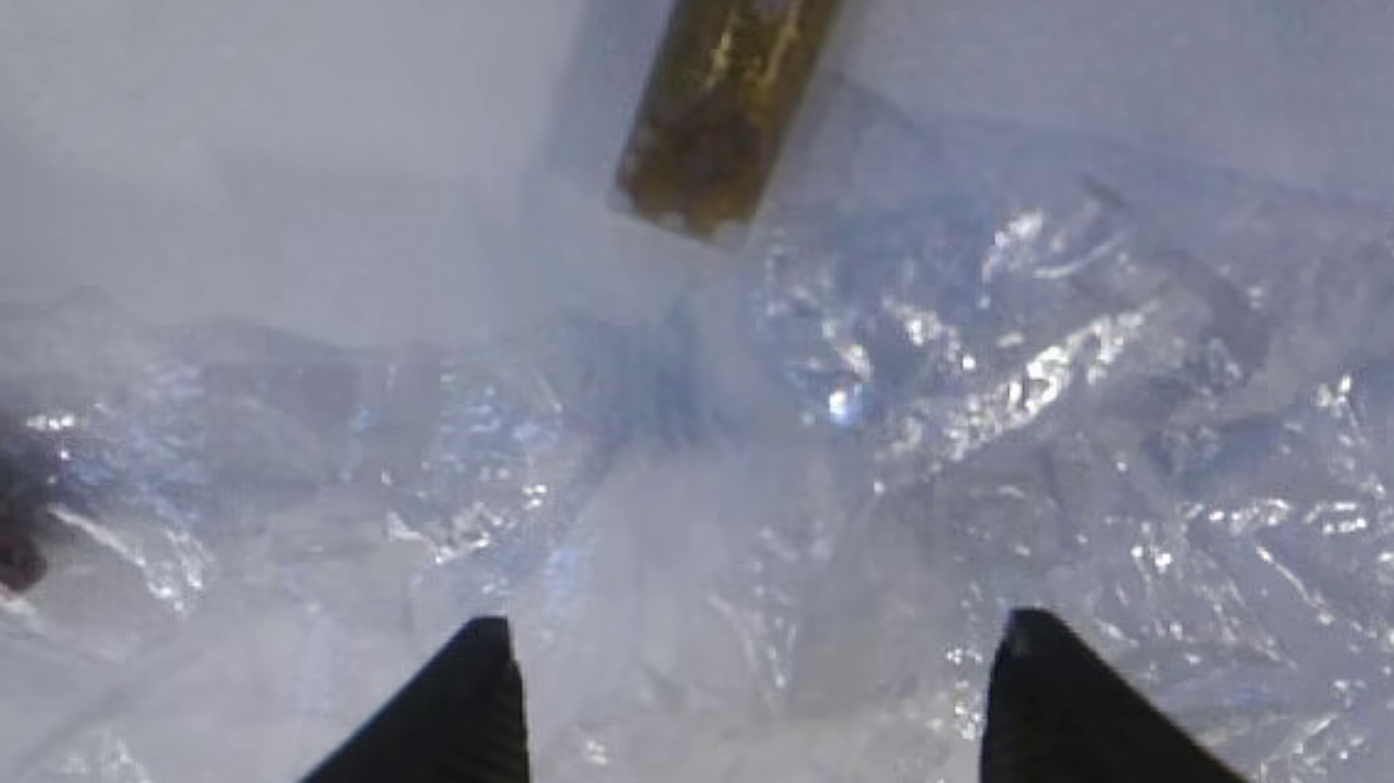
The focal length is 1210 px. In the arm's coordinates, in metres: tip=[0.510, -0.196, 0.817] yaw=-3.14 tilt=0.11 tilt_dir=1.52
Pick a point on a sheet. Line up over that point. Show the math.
Sheet: at (954, 469)
Going straight down, the gripper lands at: (747, 505)
Offset right in the picture ≈ 0.024 m
Offset up in the picture ≈ 0.005 m
Picture right, in the arm's axes = (cos(yaw), sin(yaw)) = (cos(-3.14), sin(-3.14)) = (-1.000, -0.002)
Picture up, in the arm's axes = (-sin(yaw), cos(yaw)) = (0.002, -1.000)
Move = offset right × picture right + offset up × picture up = 0.024 × (-1.000, -0.002) + 0.005 × (0.002, -1.000) = (-0.024, -0.005) m
Goal = tip + move = (0.510, -0.196) + (-0.024, -0.005) = (0.486, -0.201) m
Length of the move = √((-0.024)² + (-0.005)²) = 0.025 m
Lined up already (within 0.02 m)? 0.025 ≥ 0.02, so no
